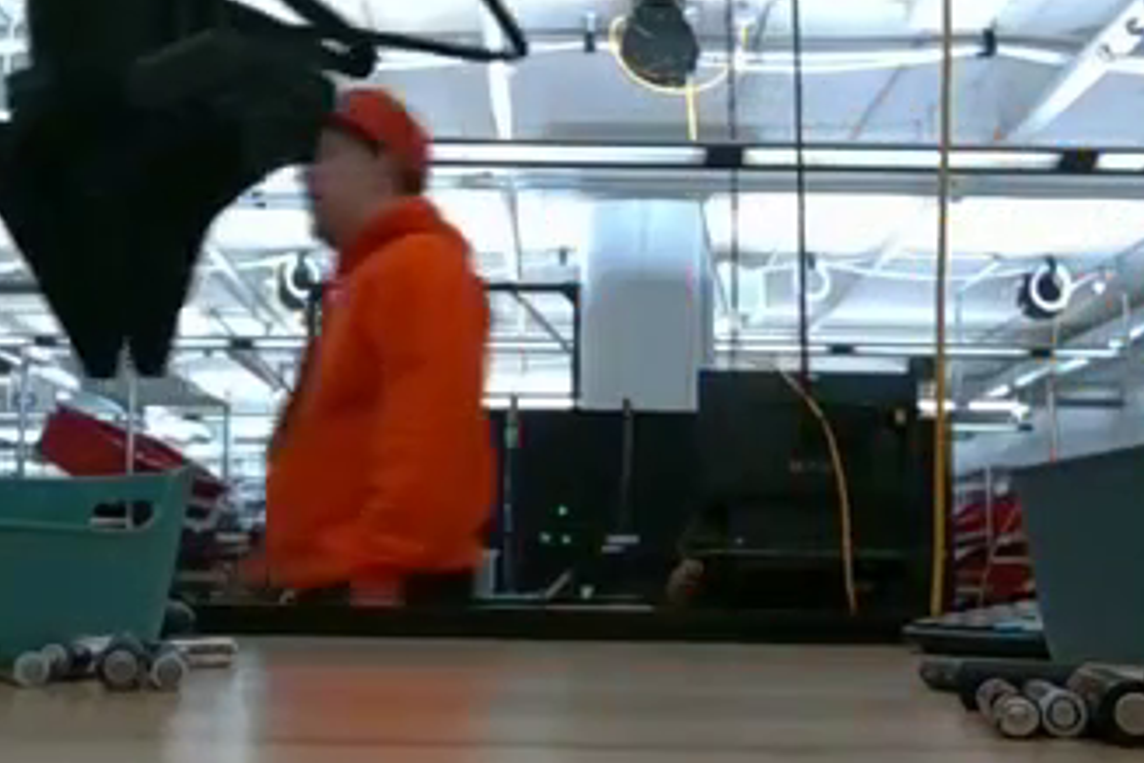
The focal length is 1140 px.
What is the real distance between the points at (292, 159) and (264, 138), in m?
0.02
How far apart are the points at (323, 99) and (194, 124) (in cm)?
4.4
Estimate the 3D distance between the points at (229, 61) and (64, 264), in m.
0.12
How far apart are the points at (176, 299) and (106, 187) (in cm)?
4.5
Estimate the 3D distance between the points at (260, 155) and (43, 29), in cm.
9.9
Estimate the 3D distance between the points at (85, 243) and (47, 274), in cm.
2.0
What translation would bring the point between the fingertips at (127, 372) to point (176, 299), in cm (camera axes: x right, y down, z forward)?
2.3, -2.4, -1.7
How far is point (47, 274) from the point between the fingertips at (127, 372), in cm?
4.4
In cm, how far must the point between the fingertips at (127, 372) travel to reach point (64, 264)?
4.6
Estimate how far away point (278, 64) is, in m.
0.34
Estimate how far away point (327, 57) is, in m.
0.35
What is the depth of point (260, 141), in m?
0.45
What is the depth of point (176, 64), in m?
0.32
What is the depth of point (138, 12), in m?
0.38
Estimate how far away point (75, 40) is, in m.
0.37
